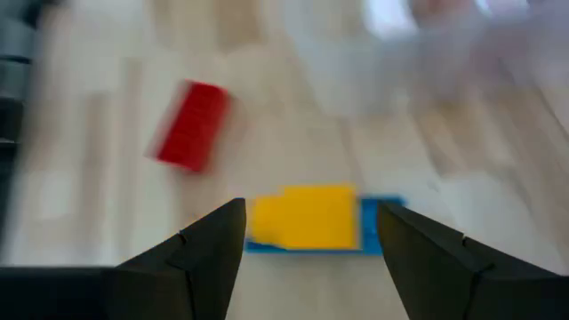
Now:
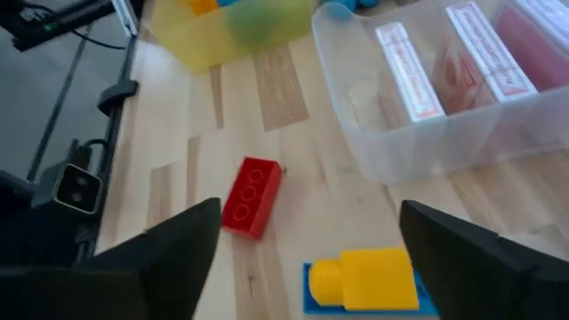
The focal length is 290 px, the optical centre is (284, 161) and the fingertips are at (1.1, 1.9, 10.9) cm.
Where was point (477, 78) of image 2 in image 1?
out of view
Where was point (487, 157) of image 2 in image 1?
[459, 93]
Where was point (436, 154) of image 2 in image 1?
[402, 82]
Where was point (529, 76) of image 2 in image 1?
out of view
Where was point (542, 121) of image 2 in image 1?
[525, 48]
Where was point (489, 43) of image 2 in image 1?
out of view
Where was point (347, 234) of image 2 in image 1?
[295, 171]
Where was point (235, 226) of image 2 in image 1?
[174, 159]
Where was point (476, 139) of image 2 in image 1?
[449, 65]
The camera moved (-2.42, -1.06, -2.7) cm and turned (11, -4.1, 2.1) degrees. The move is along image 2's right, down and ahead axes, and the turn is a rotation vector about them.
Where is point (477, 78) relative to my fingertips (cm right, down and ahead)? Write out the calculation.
In image 1: out of view, so can't triangulate
Depth by eye ~ 17.9 cm
Right of the camera ~ 12.1 cm
Down from the camera ~ -5.1 cm
From the fingertips = (right, down, depth) - fingertips = (12.1, -5.1, 17.9) - (1.1, 1.9, 10.9) = (11.0, -7.0, 7.0) cm
Between the fingers? no
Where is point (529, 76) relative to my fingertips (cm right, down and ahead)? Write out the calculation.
In image 1: out of view, so can't triangulate
Depth by eye ~ 18.8 cm
Right of the camera = (x - centre x) * depth / focal length = (529 - 284) * 18.8 / 290 = 15.9 cm
Down from the camera = (y - centre y) * depth / focal length = (76 - 161) * 18.8 / 290 = -5.5 cm
From the fingertips = (right, down, depth) - fingertips = (15.9, -5.5, 18.8) - (1.1, 1.9, 10.9) = (14.8, -7.4, 7.9) cm
Between the fingers? no
